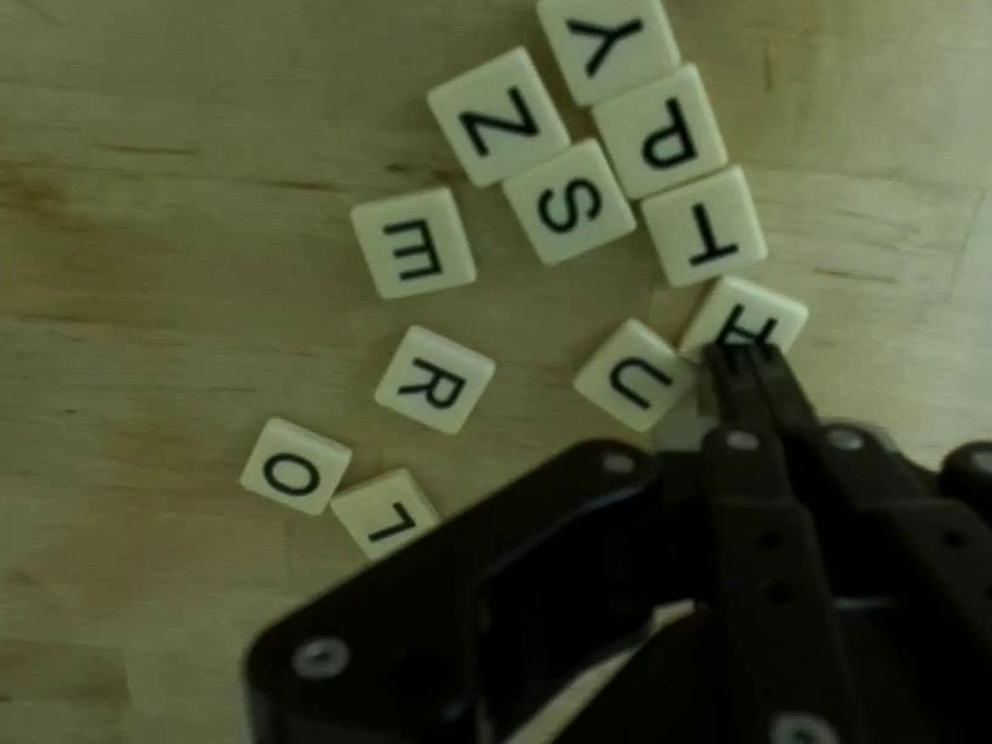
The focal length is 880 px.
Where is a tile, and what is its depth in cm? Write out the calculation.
Location: (562, 194)
Endpoints: (523, 228), (616, 182)
Size in the image = √((616 − 523)² + (228 − 182)²) = 104 px
True size ≈ 1.8 cm
Depth = focal length × true size / size in the image = 880 × 1.8 / 104 = 15.2 cm
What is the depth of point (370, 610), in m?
0.092
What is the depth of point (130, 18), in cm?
14.7
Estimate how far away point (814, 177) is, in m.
0.157
